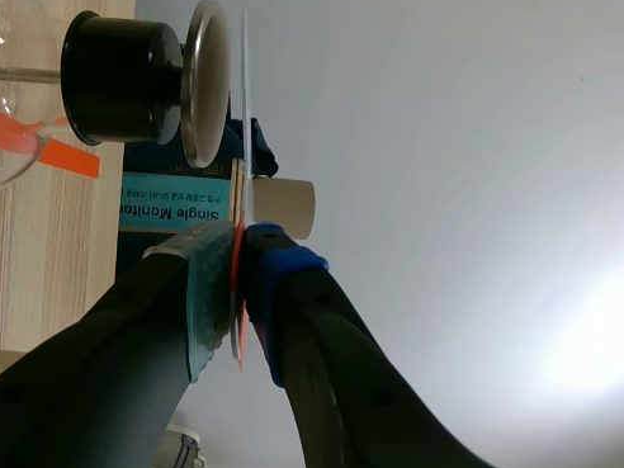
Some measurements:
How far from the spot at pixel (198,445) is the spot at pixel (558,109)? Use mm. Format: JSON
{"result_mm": 1807}
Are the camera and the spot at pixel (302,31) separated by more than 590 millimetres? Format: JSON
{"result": true}
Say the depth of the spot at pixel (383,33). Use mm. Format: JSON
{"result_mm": 950}
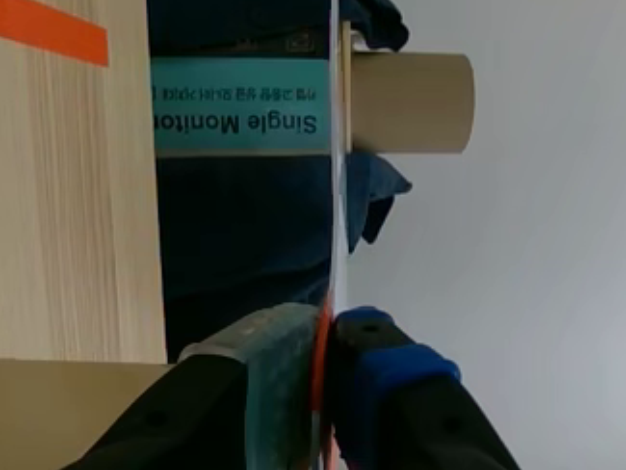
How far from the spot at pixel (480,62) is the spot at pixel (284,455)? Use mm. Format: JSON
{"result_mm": 1049}
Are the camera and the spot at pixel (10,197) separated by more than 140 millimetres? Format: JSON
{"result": true}
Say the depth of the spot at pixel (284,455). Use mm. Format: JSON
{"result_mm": 108}
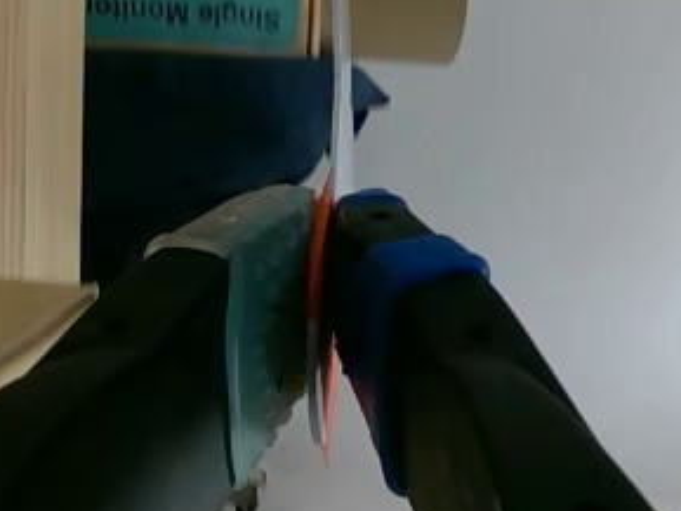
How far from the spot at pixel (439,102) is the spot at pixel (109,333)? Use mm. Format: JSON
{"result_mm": 1241}
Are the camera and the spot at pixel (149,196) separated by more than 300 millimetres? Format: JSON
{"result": true}
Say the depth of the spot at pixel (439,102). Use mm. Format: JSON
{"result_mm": 1300}
